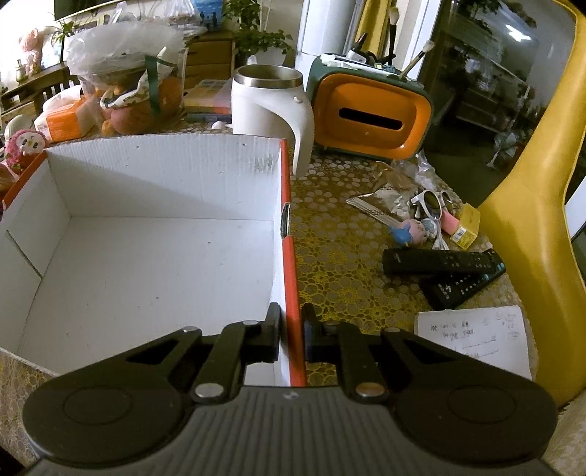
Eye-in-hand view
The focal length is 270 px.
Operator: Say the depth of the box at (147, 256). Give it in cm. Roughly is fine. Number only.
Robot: 24
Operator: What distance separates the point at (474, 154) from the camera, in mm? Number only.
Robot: 1949
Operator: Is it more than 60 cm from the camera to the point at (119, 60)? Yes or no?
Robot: No.
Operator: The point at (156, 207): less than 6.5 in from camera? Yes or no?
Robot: No.
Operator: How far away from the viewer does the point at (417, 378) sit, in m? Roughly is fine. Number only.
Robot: 0.06
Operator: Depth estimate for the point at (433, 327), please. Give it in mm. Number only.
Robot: 232
